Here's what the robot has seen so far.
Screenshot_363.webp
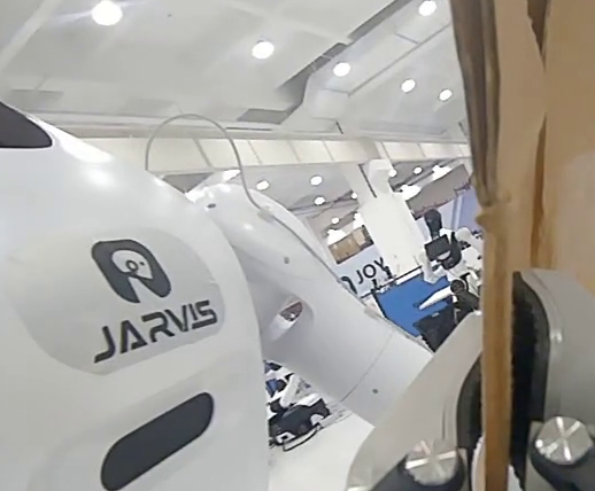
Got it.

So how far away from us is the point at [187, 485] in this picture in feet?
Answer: 0.9 feet
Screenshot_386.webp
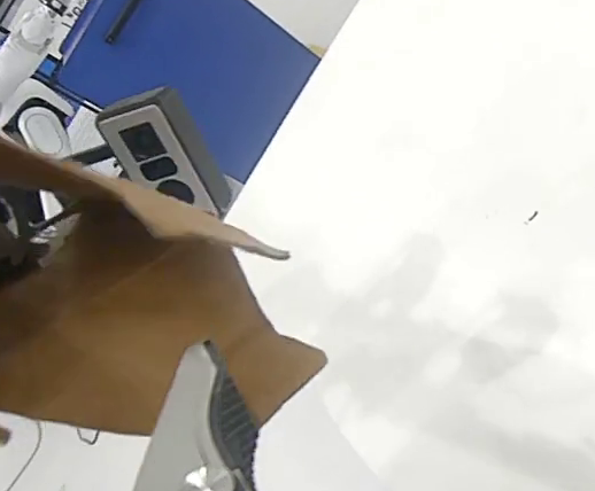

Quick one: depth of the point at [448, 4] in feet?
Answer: 1.9 feet
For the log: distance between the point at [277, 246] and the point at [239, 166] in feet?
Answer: 3.4 feet
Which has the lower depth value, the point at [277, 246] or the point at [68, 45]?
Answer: the point at [277, 246]
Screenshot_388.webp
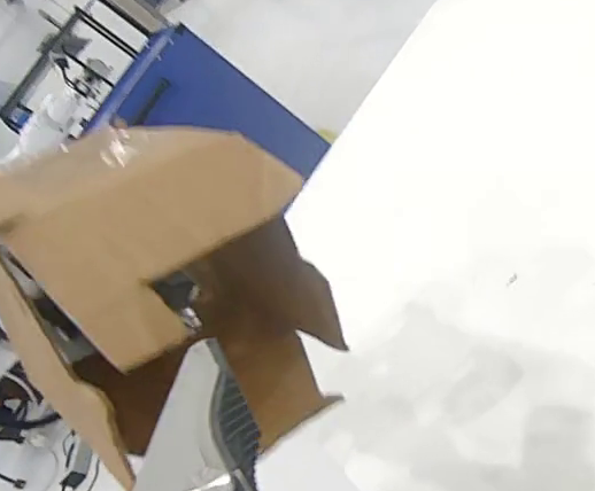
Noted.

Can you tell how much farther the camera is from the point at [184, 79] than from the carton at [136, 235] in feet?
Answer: 4.7 feet
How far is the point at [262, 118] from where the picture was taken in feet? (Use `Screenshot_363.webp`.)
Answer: 22.3 feet
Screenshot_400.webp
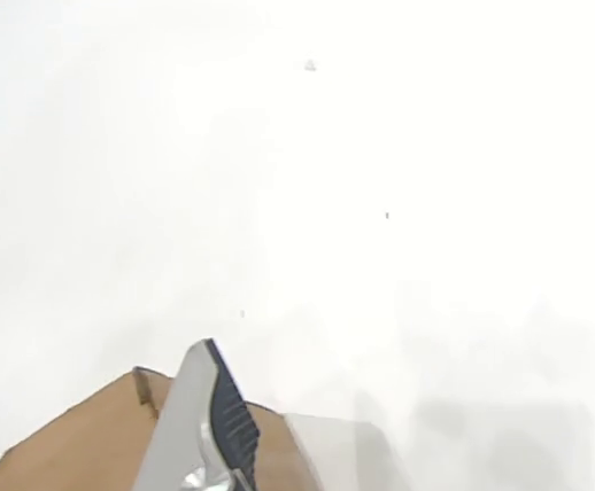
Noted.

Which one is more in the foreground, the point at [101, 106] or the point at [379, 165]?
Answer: the point at [379, 165]
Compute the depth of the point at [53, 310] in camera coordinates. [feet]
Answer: 1.0 feet
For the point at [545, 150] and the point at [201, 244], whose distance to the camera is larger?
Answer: the point at [201, 244]
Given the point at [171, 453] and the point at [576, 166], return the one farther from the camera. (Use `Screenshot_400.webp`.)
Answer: the point at [576, 166]
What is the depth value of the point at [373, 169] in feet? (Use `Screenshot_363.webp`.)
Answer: 21.3 feet
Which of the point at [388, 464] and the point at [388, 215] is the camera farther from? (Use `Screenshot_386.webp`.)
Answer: the point at [388, 215]
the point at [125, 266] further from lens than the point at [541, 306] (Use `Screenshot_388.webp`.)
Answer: no
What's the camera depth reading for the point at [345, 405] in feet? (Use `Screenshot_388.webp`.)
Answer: 1.6 feet
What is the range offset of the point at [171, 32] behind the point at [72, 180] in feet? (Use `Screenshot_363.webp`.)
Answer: 17.0 feet
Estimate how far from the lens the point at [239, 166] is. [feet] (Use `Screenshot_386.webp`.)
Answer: 5.3 feet
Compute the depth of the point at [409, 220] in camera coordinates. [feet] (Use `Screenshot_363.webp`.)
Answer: 19.4 feet
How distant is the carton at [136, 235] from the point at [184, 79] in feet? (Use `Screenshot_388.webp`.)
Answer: 4.9 feet
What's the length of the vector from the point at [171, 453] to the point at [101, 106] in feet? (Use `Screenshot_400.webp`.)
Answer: 1.0 feet
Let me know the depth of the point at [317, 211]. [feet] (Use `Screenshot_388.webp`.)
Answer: 2.5 feet
